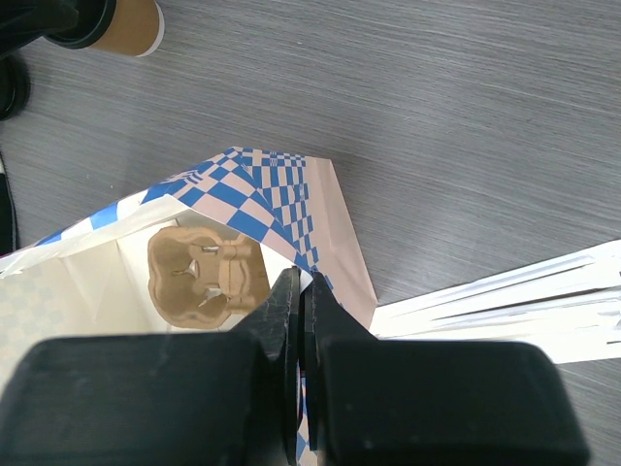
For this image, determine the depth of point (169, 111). 0.406 m.
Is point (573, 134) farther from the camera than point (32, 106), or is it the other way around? Point (32, 106).
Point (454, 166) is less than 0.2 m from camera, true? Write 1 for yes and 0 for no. 0
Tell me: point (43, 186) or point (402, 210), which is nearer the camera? Point (402, 210).
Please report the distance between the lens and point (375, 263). 0.382 m.
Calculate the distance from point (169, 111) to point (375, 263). 0.271 m.
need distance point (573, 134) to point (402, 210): 0.157 m.
